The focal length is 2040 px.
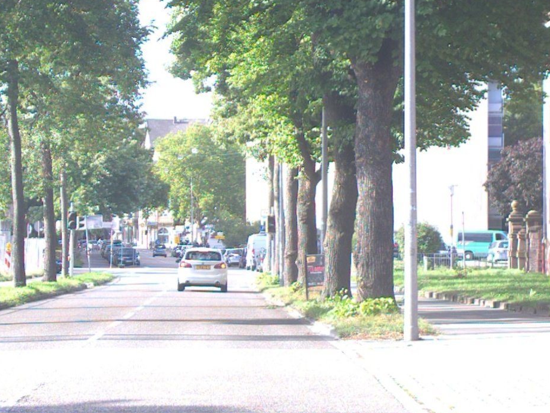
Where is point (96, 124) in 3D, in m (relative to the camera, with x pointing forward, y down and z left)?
(73.23, -2.93, 6.40)

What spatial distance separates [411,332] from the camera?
92.9 ft

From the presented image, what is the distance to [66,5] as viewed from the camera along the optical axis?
1790 inches

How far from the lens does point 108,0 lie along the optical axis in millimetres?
51346

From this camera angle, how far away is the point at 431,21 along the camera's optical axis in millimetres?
31837

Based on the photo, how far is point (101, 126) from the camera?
2902 inches

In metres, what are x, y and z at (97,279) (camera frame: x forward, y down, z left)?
(78.19, 2.76, 6.81)

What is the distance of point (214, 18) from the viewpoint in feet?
169

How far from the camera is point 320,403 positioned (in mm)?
16795

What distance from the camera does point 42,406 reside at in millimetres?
16491

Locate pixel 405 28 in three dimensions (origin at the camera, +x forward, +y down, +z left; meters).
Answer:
(32.19, -2.77, -2.05)

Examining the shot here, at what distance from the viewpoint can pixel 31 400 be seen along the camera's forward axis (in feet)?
56.6
